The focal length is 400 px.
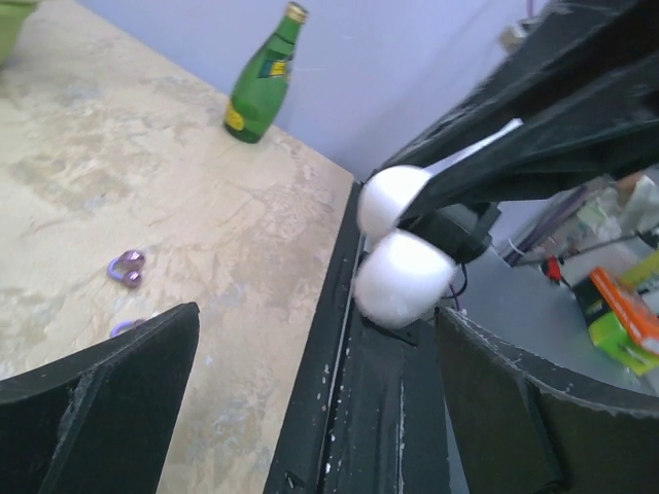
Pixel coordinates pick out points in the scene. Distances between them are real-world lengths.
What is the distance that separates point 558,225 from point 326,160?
0.428 metres

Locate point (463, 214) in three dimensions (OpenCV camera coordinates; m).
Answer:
(0.127, -0.036, 0.399)

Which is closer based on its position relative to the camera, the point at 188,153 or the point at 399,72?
the point at 188,153

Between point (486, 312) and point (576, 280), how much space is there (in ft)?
1.243

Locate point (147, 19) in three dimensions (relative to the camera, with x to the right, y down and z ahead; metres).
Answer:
(-0.306, -0.376, 0.645)

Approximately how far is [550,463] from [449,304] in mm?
478

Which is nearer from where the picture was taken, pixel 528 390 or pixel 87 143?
pixel 528 390

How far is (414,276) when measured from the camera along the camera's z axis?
11.1 centimetres

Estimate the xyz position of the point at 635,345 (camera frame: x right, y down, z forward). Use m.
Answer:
(0.494, 0.157, 0.654)

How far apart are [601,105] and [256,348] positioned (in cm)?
29.2

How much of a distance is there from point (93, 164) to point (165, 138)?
0.111 metres

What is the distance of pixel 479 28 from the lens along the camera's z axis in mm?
585

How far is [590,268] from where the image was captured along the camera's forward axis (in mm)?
803

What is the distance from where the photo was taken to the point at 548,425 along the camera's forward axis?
7.1 cm

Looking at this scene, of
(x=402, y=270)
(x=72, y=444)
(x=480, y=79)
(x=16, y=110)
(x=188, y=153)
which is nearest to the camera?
(x=72, y=444)

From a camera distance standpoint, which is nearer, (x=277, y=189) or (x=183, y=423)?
(x=183, y=423)

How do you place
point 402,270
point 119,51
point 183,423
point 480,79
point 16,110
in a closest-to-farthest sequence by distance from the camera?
point 402,270, point 183,423, point 16,110, point 119,51, point 480,79

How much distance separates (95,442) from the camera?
3.24 inches

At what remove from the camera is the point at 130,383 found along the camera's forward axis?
9.6 cm

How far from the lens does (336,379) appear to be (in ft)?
1.183

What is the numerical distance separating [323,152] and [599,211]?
0.528 metres

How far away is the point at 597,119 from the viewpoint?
11.6 centimetres

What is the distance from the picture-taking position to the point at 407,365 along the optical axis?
40.6cm
